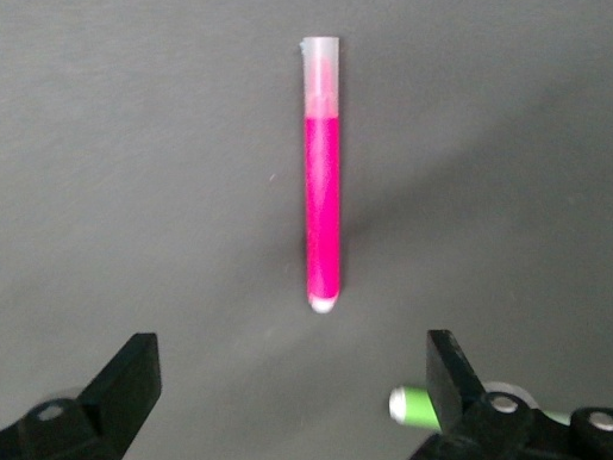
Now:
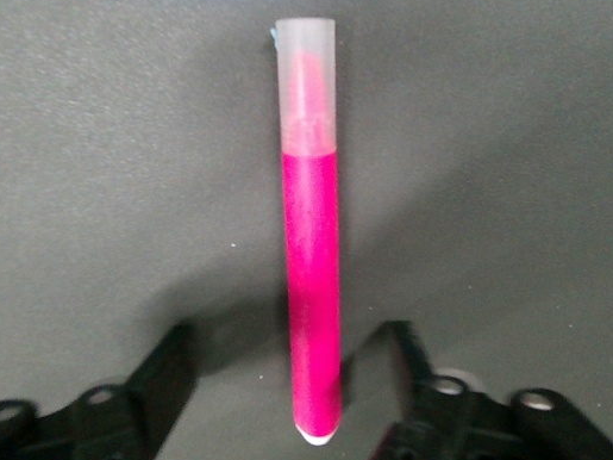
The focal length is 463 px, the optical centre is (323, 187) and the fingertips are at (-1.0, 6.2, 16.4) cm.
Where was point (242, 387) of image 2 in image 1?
[270, 274]
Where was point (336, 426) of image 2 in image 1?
[336, 295]
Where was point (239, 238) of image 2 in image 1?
[275, 173]
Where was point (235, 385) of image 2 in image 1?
[268, 274]
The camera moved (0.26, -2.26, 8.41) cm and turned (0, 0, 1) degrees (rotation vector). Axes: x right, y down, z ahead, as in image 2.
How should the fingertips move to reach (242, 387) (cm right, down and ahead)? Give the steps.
Match in image 1: (270, 274)
Lens distortion: small
Without the rotation = (270, 274) rotated by (0, 0, -1) degrees = (272, 275)
Shift in y = 275 - 387 = -112 px
Pixels from centre = 275 - 187 = 88 px
Depth = (focal length * move down - pixels from centre * move ahead) / shift = (463 * (-2.26) - 88 * 8.41) / (-112) = (-1046.38 - 740.08) / (-112) = -1786.46 / (-112) = 16.0 cm
Right of the camera = (x - centre x) * depth / focal length = (242 - 323) * 16.0 / 463 = -2.8 cm
Down from the camera = (y - centre y) * depth / focal length = (387 - 187) * 16.0 / 463 = 6.9 cm
From the fingertips = (right, down, depth) - fingertips = (-2.8, 6.9, 16.0) - (-1.0, 6.2, 16.4) = (-1.8, 0.7, -0.4) cm
If I closed now, would that point be between the fingertips? yes
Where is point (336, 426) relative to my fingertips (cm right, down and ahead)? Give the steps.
Match in image 1: (336, 295)
Lens distortion: small
Without the rotation = (336, 295) rotated by (0, 0, -1) degrees = (338, 295)
Shift in y = 295 - 426 = -131 px
Pixels from centre = 295 - 187 = 108 px
Depth = (focal length * move down - pixels from centre * move ahead) / shift = (463 * (-2.26) - 108 * 8.41) / (-131) = (-1046.38 - 908.28) / (-131) = -1954.66 / (-131) = 14.9 cm
Right of the camera = (x - centre x) * depth / focal length = (336 - 323) * 14.9 / 463 = 0.4 cm
Down from the camera = (y - centre y) * depth / focal length = (426 - 187) * 14.9 / 463 = 7.7 cm
From the fingertips = (right, down, depth) - fingertips = (0.4, 7.7, 14.9) - (-1.0, 6.2, 16.4) = (1.4, 1.5, -1.5) cm
If I closed now, would that point be between the fingertips? maybe
